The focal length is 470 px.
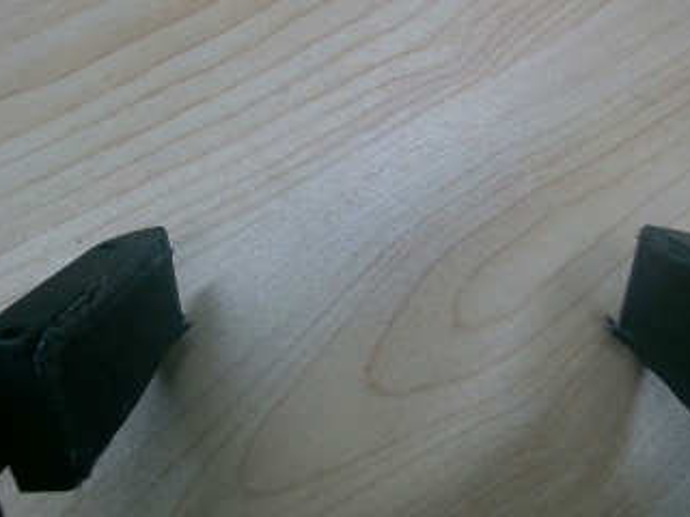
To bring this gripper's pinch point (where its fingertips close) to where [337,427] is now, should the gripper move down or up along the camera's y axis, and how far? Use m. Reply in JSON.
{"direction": "down", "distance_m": 0.034}

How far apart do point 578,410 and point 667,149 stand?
2.95 inches

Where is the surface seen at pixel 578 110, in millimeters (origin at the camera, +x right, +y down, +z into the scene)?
(65, -41, 126)

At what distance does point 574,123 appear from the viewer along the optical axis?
4.90 inches

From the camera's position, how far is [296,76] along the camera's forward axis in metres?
0.13

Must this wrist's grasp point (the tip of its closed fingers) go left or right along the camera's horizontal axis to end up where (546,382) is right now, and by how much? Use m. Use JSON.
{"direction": "right", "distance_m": 0.030}

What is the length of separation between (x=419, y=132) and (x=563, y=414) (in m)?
0.08

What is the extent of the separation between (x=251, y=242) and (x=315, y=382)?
3.8 cm

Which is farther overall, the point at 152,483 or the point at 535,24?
the point at 535,24

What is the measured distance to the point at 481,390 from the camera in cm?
10.2

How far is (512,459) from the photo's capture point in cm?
9.6

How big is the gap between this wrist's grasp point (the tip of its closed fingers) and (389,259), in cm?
0.5

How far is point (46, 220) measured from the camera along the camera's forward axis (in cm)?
12.2

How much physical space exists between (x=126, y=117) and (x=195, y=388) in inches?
3.10

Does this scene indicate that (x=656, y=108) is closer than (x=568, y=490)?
No

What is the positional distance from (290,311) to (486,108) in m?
0.08

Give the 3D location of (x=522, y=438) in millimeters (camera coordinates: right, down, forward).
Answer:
(38, 38, 98)

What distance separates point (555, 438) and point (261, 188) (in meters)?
0.09

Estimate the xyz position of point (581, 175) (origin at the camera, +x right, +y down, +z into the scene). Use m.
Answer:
(0.062, -0.022, 0.119)

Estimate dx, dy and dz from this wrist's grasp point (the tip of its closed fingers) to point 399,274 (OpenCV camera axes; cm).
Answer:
(-0.2, 0.2, 0.1)

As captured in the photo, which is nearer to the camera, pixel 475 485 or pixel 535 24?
pixel 475 485

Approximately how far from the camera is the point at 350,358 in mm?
106

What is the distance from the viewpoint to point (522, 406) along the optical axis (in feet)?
0.33

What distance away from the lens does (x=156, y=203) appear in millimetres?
123

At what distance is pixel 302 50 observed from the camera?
0.14 meters
